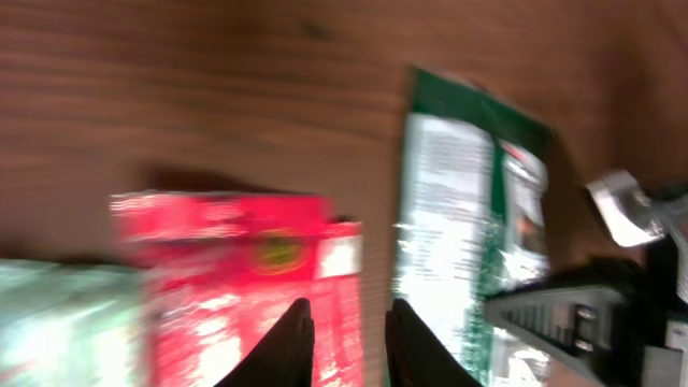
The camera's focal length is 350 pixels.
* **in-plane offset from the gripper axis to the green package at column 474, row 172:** 10 centimeters right; 4 centimeters down
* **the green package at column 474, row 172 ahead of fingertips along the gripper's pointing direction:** 19 centimeters
